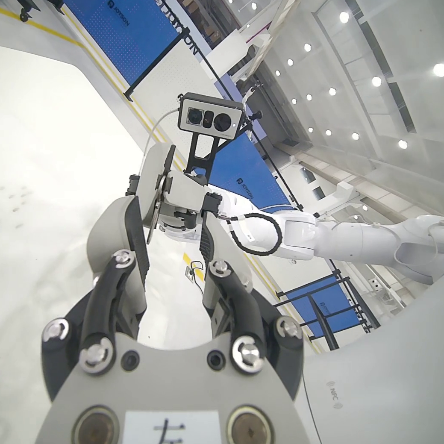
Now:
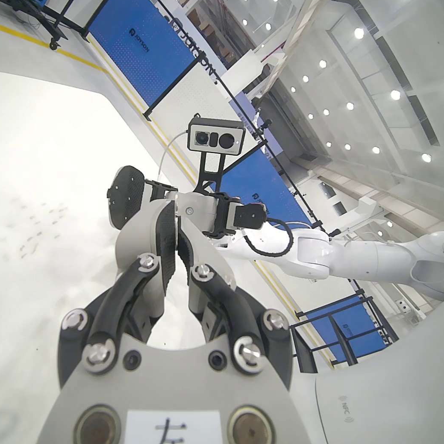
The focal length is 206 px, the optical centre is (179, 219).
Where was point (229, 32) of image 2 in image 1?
[214, 10]
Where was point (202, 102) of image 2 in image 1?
[186, 82]
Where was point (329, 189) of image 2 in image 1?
[309, 175]
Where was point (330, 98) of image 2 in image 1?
[313, 82]
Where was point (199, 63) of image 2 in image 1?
[183, 40]
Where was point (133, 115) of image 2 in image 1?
[114, 94]
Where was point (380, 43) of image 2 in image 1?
[364, 28]
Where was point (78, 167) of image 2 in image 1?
[45, 145]
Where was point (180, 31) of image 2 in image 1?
[163, 6]
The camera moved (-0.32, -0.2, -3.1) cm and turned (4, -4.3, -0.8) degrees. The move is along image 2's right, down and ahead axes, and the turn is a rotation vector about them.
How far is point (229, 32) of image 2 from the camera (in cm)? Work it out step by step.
Match in image 1: (214, 10)
Lens distortion: too large to triangulate
Depth ~ 522.7 cm
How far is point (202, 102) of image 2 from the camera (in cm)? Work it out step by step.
Match in image 1: (186, 82)
Lens distortion: small
Corrected for the turn = (186, 82) rotated by (-4, 4.3, 0.8) degrees = (203, 101)
Shift in x = 203 - 202 = 1 px, too small to triangulate
Depth ~ 257.9 cm
